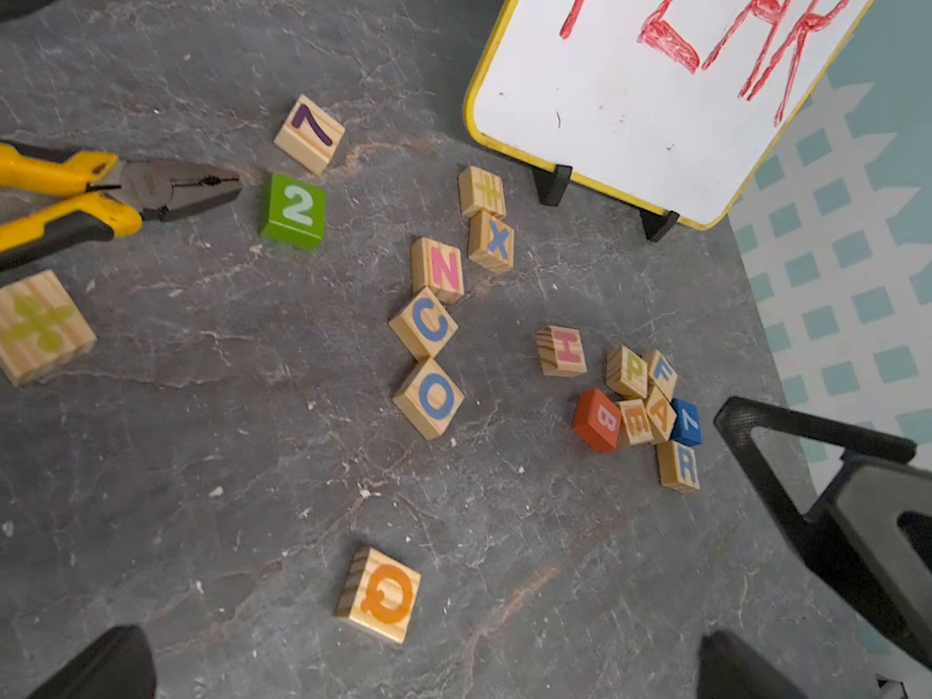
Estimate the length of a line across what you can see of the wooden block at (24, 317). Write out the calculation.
Real size ≈ 3.3 cm
Edge pixels: (6, 286), (56, 369)
Apparent size = √((56 - 6)² + (369 - 286)²) = 97 px
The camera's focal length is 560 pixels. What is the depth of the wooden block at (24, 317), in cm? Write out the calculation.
Depth = focal length × real size / apparent size = 560 × 3.3 / 97 = 19.1 cm
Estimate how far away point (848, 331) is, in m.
0.616
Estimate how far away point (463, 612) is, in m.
0.287
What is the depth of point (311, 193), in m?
0.295
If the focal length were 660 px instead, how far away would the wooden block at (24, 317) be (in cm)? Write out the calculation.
Depth = focal length × real size / apparent size = 660 × 3.3 / 97 = 22.5 cm
